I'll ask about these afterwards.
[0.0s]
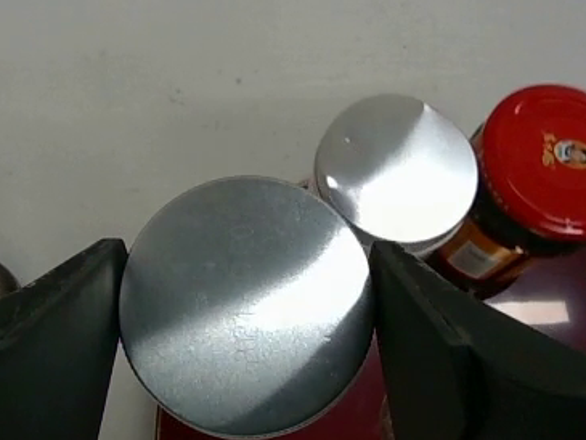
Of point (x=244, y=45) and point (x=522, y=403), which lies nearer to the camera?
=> Point (x=522, y=403) is closest.
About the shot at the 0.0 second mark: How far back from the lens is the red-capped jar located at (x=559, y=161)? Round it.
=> Roughly 0.25 meters.
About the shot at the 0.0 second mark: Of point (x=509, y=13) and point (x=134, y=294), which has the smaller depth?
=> point (x=134, y=294)
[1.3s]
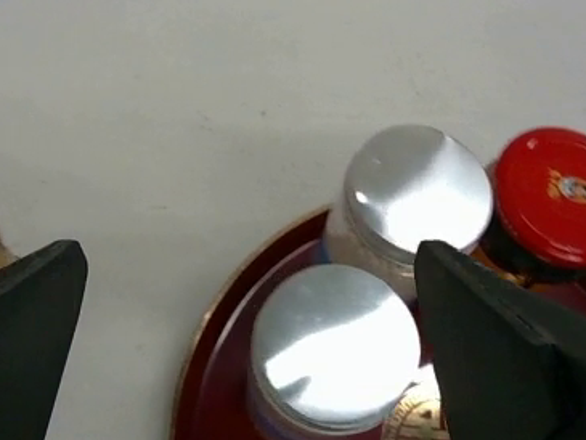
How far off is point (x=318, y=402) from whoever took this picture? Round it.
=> 0.22 meters from the camera.
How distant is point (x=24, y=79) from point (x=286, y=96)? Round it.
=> Approximately 0.18 meters.
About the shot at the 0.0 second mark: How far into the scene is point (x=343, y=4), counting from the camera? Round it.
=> About 0.43 meters.
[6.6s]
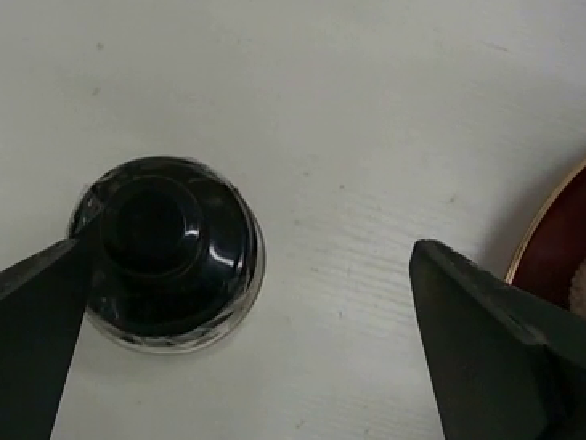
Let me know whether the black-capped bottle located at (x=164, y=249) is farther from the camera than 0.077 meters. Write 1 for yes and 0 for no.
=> 1
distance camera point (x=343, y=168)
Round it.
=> It's 0.31 meters away.
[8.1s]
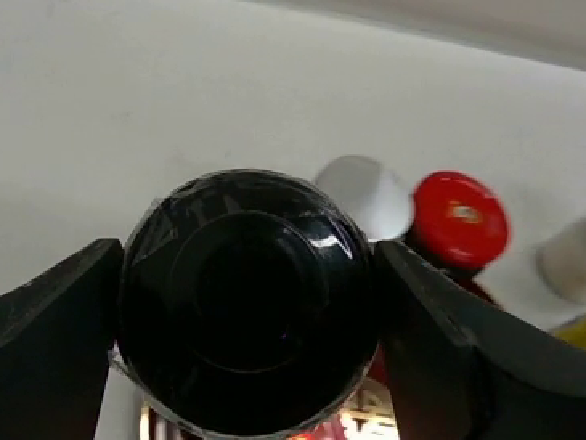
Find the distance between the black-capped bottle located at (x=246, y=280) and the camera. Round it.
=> Around 0.13 meters.
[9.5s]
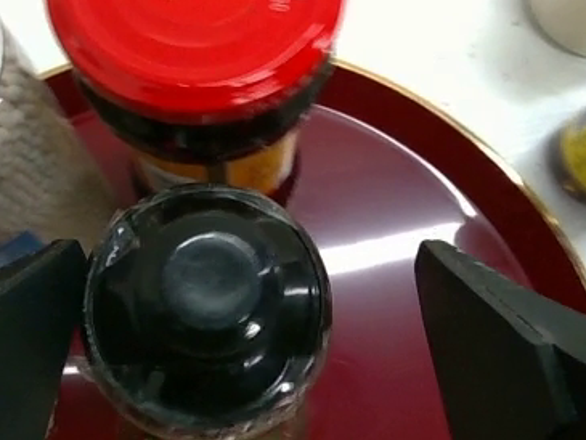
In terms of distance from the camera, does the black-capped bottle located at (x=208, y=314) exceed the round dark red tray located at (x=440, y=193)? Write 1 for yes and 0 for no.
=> 0
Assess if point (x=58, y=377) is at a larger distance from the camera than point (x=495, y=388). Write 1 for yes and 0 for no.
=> 1
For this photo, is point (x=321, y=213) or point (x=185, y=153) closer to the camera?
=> Point (x=185, y=153) sits closer.
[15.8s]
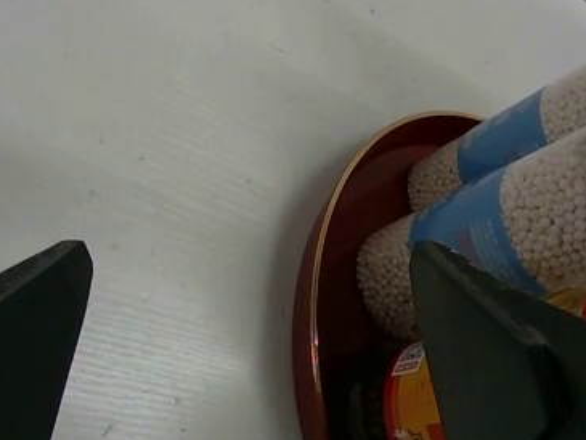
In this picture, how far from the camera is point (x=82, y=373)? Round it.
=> It's about 0.22 meters away.
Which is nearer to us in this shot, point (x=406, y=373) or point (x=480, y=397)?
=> Point (x=480, y=397) is closer.
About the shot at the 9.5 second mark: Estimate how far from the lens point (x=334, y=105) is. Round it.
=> About 0.27 meters.
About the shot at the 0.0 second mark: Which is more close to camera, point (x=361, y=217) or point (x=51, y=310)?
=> Point (x=51, y=310) is the nearer one.
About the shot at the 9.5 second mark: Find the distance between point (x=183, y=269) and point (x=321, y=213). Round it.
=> Roughly 0.15 meters in a straight line.
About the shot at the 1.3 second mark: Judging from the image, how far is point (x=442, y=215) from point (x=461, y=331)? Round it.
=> Around 0.13 meters, point to point.
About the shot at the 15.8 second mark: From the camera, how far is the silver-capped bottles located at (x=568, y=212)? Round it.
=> It's roughly 0.22 meters from the lens.
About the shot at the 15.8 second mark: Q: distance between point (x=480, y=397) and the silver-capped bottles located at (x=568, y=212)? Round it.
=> Just about 0.14 meters.
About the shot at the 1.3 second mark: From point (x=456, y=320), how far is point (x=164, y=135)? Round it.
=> They're about 0.33 meters apart.
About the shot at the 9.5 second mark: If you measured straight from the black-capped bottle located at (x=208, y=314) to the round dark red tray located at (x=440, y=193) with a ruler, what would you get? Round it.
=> ~0.17 meters
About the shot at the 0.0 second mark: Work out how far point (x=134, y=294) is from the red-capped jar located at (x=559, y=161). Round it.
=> Best guess: 0.18 meters.
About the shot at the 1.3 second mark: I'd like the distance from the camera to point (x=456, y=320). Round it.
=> It's 0.12 meters away.
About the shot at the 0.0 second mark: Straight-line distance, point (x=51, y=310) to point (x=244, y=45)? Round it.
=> The distance is about 0.34 meters.
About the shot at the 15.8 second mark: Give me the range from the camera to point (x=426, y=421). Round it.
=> Close to 0.22 meters.
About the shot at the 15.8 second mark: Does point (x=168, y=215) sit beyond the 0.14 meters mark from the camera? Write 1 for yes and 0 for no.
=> 1
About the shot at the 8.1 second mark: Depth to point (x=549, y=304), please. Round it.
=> The camera is 0.55 meters from point (x=549, y=304).
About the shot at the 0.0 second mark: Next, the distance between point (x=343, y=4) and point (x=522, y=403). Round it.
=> roughly 0.40 meters
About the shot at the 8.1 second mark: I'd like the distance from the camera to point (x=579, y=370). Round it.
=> Roughly 0.07 meters.
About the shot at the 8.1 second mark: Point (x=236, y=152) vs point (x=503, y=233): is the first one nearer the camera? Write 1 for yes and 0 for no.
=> 0
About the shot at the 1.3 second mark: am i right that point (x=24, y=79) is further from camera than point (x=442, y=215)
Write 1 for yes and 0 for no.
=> 1
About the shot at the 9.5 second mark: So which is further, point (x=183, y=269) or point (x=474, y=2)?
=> Farther: point (x=474, y=2)
